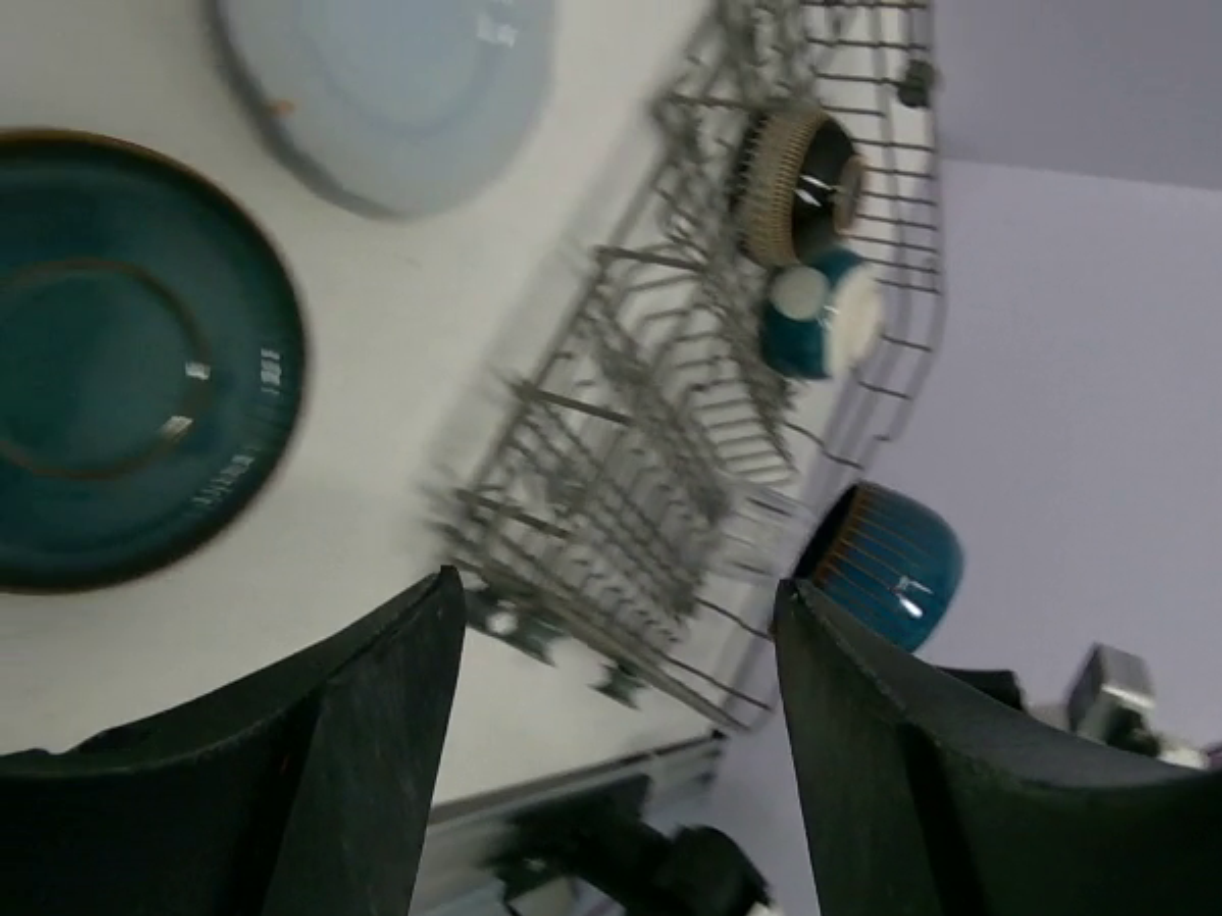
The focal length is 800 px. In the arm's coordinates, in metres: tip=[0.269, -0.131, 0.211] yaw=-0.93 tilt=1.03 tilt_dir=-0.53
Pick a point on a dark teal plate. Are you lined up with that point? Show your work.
Dark teal plate: at (151, 325)
Spot straight below the gripper: (94, 362)
Gap right in the image ≈ 0.020 m
Gap up in the image ≈ 0.006 m
Image right, in the arm's axes = (cos(yaw), sin(yaw)) = (cos(-0.93), sin(-0.93)) = (0.598, -0.802)
Image up, in the arm's axes = (-sin(yaw), cos(yaw)) = (0.802, 0.598)
Move = gap right · image right + gap up · image up = 0.020 · (0.598, -0.802) + 0.006 · (0.802, 0.598) = (0.017, -0.012) m
New position = tip + move = (0.269, -0.131) + (0.017, -0.012) = (0.286, -0.143) m
Distance to move = √(0.017² + (-0.012)²) = 0.021 m
Lined up (within 0.02 m)? 0.021 ≥ 0.02, so no
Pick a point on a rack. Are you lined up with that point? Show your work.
Rack: at (592, 519)
Spot straight below the gripper: (94, 362)
Gap right in the image ≈ 0.248 m
Gap up in the image ≈ -0.188 m
Image right, in the arm's axes = (cos(yaw), sin(yaw)) = (cos(-0.93), sin(-0.93)) = (0.598, -0.802)
Image up, in the arm's axes = (-sin(yaw), cos(yaw)) = (0.802, 0.598)
Move = gap right · image right + gap up · image up = 0.248 · (0.598, -0.802) + (-0.188) · (0.802, 0.598) = (-0.002, -0.311) m
New position = tip + move = (0.269, -0.131) + (-0.002, -0.311) = (0.267, -0.442) m
Distance to move = √((-0.002)² + (-0.311)²) = 0.311 m
Lined up (within 0.02 m)? 0.311 ≥ 0.02, so no
